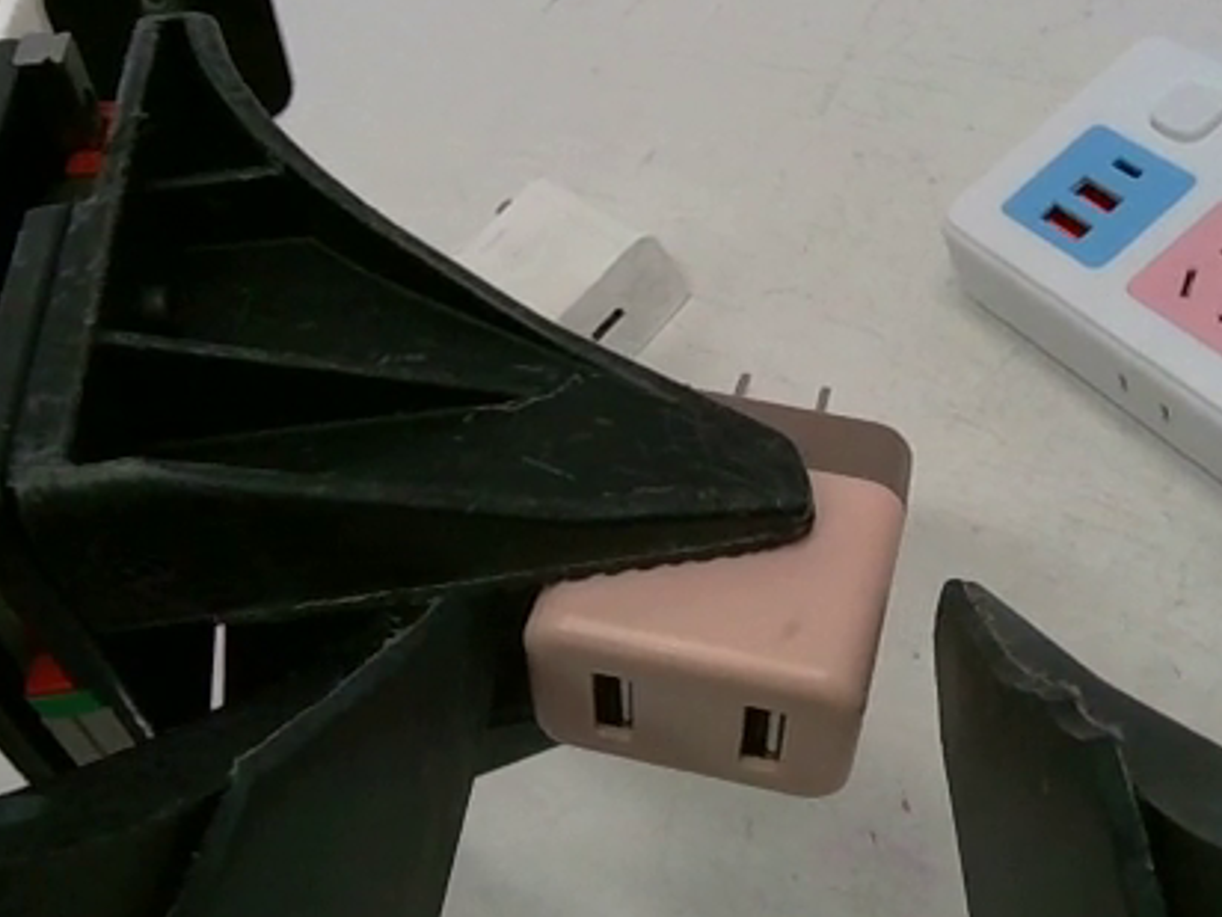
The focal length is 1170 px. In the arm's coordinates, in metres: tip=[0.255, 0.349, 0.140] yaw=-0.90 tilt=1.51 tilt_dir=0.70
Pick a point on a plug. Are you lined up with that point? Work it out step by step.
Plug: at (722, 669)
Spot straight below the gripper: (711, 609)
Offset right in the picture ≈ 0.008 m
Offset up in the picture ≈ -0.015 m
Picture right, in the arm's axes = (cos(yaw), sin(yaw)) = (cos(-0.90), sin(-0.90)) = (0.622, -0.783)
Picture up, in the arm's axes = (-sin(yaw), cos(yaw)) = (0.783, 0.622)
Move = offset right × picture right + offset up × picture up = 0.008 × (0.622, -0.783) + (-0.015) × (0.783, 0.622) = (-0.007, -0.016) m
Goal = tip + move = (0.255, 0.349) + (-0.007, -0.016) = (0.248, 0.333) m
Distance to move = √((-0.007)² + (-0.016)²) = 0.017 m
Lined up (within 0.02 m)? 0.017 < 0.02, so yes
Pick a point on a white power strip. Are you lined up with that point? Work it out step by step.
White power strip: at (1211, 247)
Spot straight below the gripper: (711, 609)
Offset right in the picture ≈ 0.080 m
Offset up in the picture ≈ 0.120 m
Picture right, in the arm's axes = (cos(yaw), sin(yaw)) = (cos(-0.90), sin(-0.90)) = (0.622, -0.783)
Picture up, in the arm's axes = (-sin(yaw), cos(yaw)) = (0.783, 0.622)
Move = offset right × picture right + offset up × picture up = 0.080 × (0.622, -0.783) + 0.120 × (0.783, 0.622) = (0.144, 0.012) m
Goal = tip + move = (0.255, 0.349) + (0.144, 0.012) = (0.399, 0.361) m
Distance to move = √(0.144² + 0.012²) = 0.144 m
Lined up (within 0.02 m)? 0.144 ≥ 0.02, so no
